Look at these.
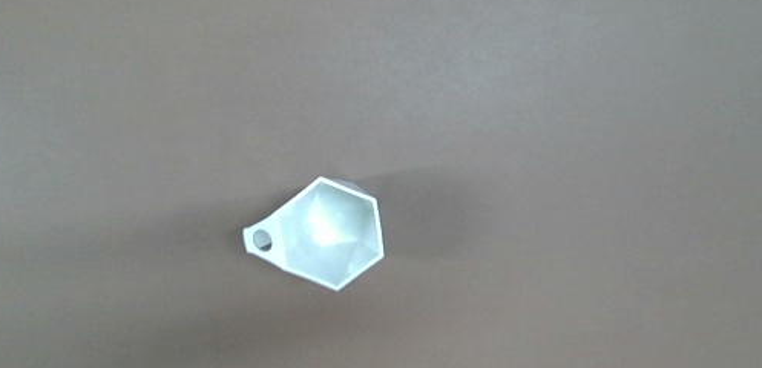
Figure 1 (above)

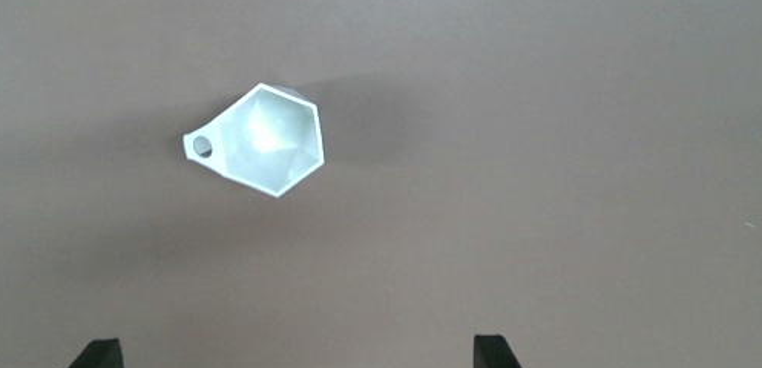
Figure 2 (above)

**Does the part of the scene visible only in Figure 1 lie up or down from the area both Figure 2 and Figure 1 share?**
up

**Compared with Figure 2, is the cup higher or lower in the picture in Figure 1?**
lower

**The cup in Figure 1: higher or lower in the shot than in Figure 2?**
lower

